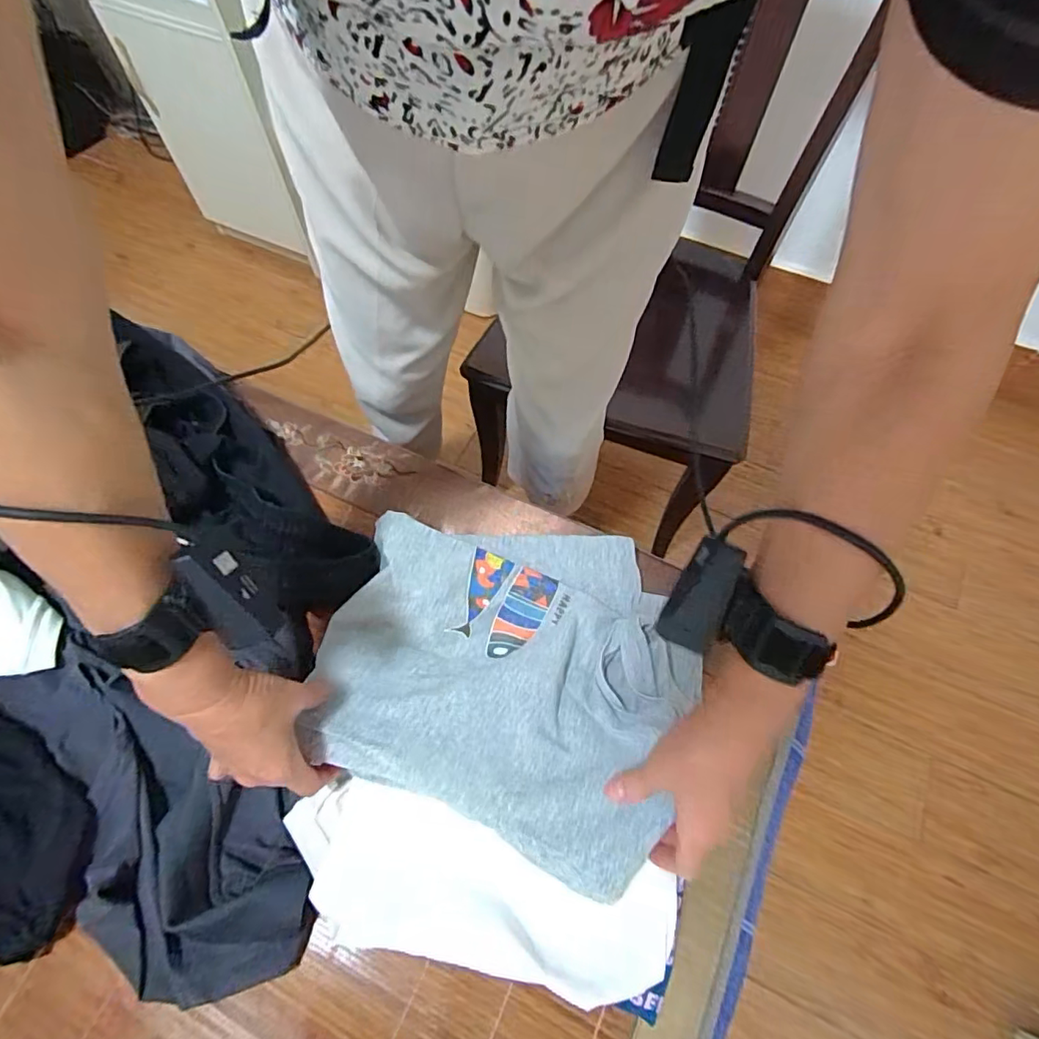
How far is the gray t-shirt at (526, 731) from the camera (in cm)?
49.3
